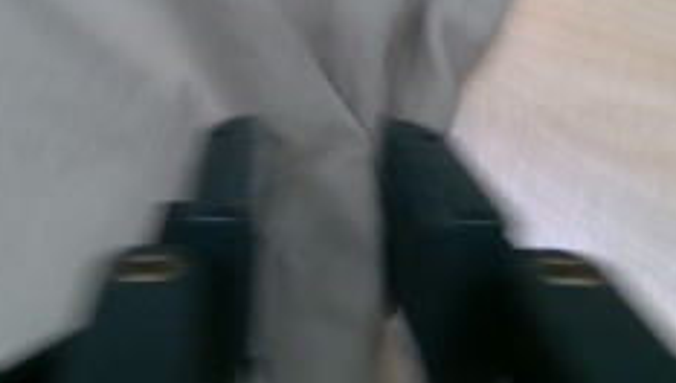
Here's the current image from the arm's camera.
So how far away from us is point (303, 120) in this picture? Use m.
0.112 metres.

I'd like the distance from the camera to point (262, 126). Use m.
0.109 metres.

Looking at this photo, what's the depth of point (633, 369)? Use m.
0.061 metres.

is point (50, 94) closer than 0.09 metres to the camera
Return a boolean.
False

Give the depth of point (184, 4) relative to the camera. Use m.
0.126 metres.

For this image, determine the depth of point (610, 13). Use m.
0.147 metres.

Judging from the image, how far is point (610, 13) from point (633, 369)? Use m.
0.109 metres.

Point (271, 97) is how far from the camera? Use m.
0.115 metres.

